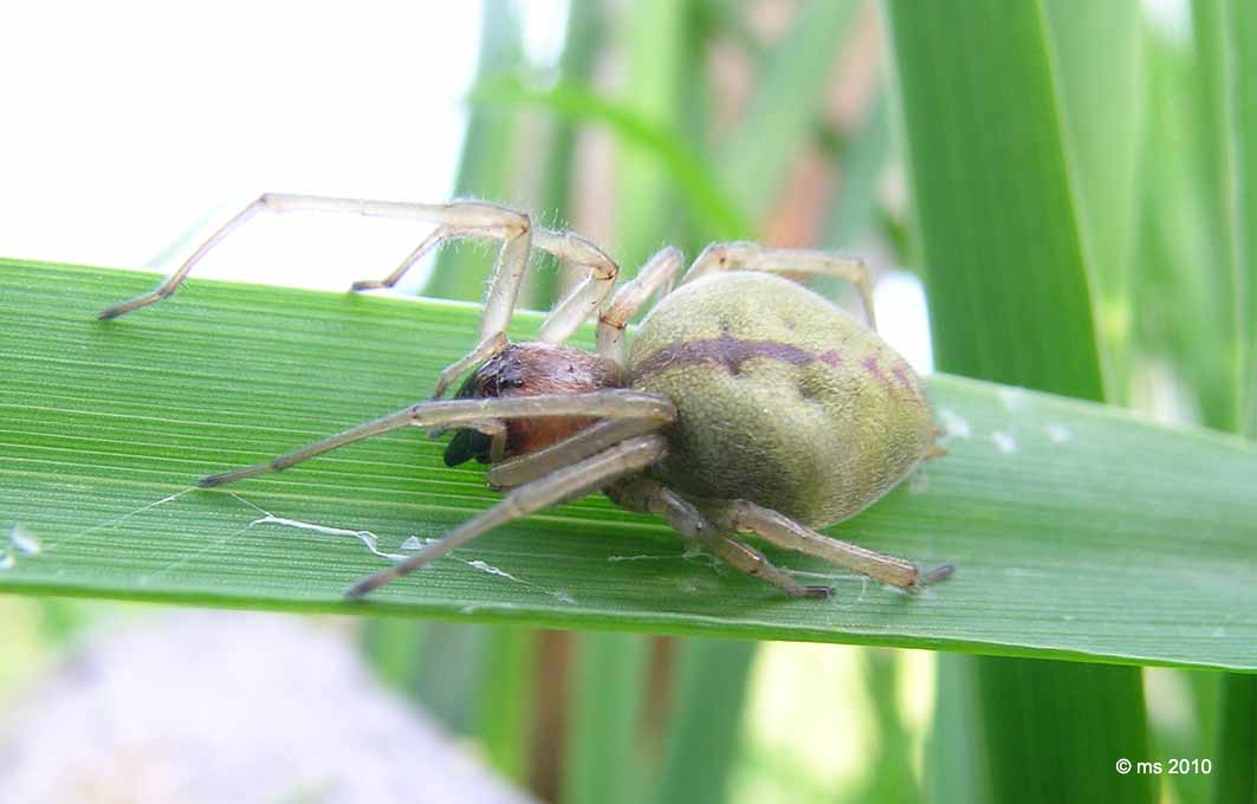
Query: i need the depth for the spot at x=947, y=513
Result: 3.5 centimeters.
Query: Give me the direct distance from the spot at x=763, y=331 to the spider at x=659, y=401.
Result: 0.4 centimeters.
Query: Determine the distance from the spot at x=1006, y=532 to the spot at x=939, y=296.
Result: 0.7 centimeters.
